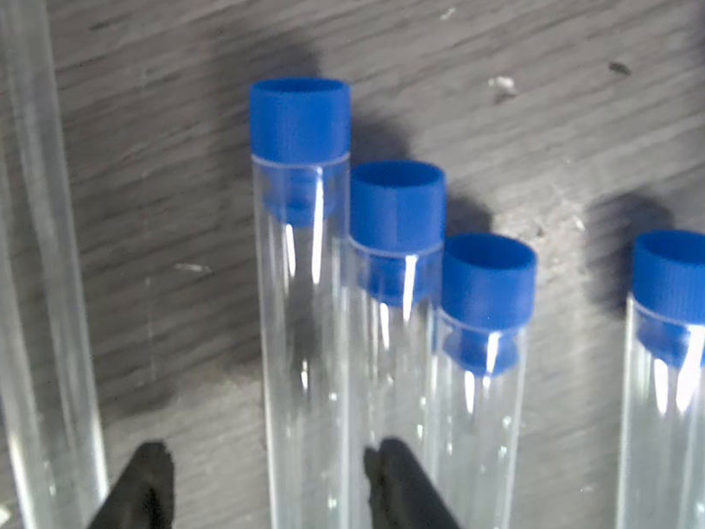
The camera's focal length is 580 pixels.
- Tell me if pixel (291,427) is nearer to the camera than 9 centimeters.
(A) No
(B) Yes
- A
- how far away is pixel (291,427) from pixel (347,16)
(A) 7.2 centimeters
(B) 2.3 centimeters
(C) 4.1 centimeters
- A
- Tell me the distance from the viewpoint to pixel (663,368).
(A) 23.9 centimeters
(B) 43.7 centimeters
(C) 13.1 centimeters
- C
- So which is further, pixel (608,445) or pixel (34,141)?
(A) pixel (34,141)
(B) pixel (608,445)
- B
- Depth of pixel (338,1) from the viewer?
(A) 8.8 centimeters
(B) 25.6 centimeters
(C) 15.0 centimeters
- A
